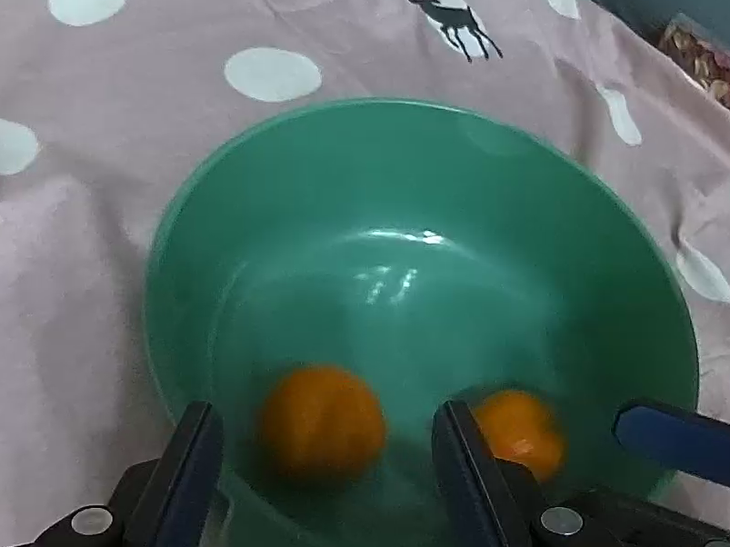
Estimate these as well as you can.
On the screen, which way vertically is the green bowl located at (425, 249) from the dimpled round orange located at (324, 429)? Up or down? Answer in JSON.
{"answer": "up"}

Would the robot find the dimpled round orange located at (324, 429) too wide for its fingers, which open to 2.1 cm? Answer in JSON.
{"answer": true}

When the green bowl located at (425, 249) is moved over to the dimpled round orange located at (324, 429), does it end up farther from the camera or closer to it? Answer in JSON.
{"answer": "closer"}

